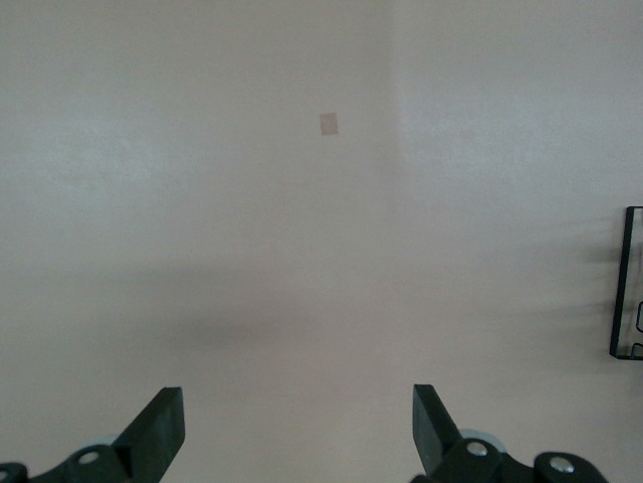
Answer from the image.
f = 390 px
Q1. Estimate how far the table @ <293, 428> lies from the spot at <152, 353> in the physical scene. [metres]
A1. 0.251 m

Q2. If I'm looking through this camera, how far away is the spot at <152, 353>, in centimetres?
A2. 60.4 cm

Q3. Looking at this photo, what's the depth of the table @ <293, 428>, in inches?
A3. 24.1 in

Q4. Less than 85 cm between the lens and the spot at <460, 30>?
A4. yes

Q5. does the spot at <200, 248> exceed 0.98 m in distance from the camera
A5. no

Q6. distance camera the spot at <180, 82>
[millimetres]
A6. 551 mm

